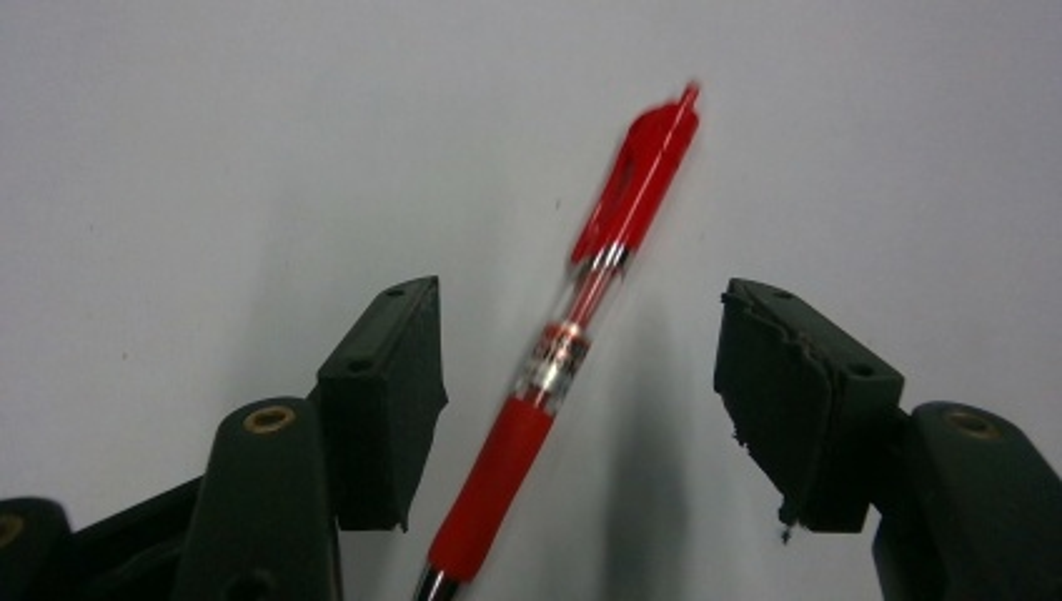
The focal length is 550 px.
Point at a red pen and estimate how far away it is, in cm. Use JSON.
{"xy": [589, 311], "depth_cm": 13.0}
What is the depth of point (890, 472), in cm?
6.8
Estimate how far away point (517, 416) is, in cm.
12.1
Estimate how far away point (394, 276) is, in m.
0.14
